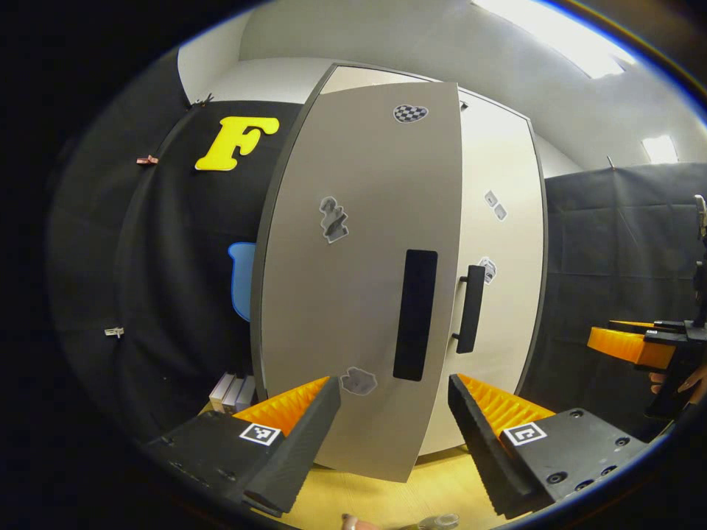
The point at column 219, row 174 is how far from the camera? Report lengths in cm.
76.4
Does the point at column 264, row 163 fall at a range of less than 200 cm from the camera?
Yes.
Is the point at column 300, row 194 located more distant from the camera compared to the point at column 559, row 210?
No.
